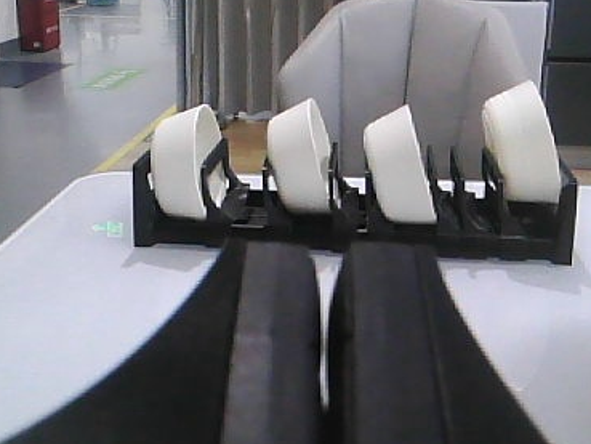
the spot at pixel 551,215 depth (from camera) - 716 millimeters.
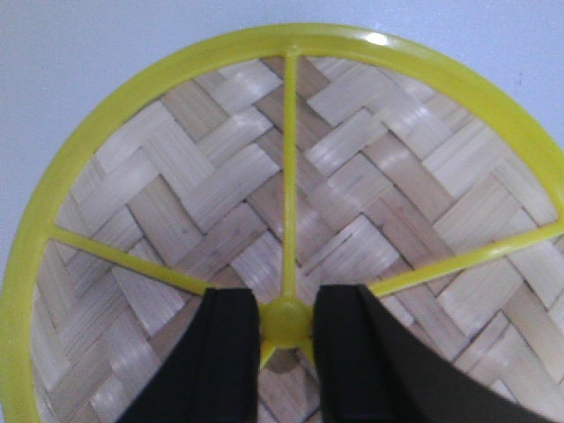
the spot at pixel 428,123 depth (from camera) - 153 millimeters.
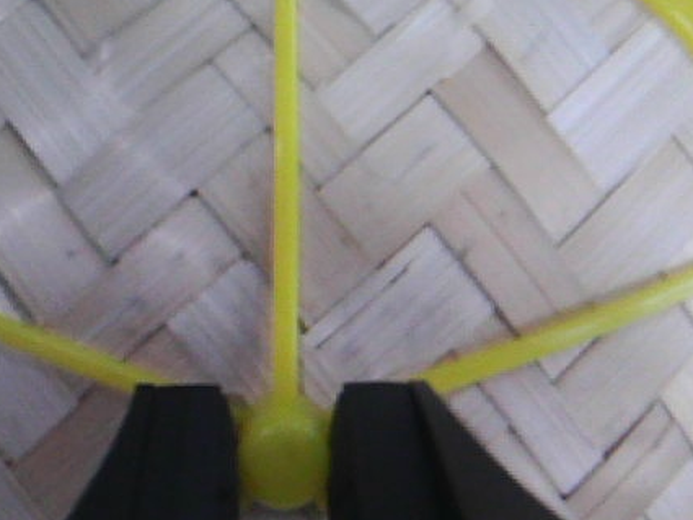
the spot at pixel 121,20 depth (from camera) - 130 millimeters.
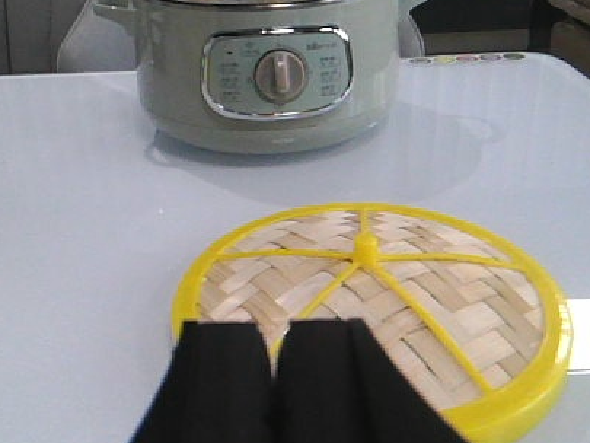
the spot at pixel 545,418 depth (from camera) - 358 millimeters.
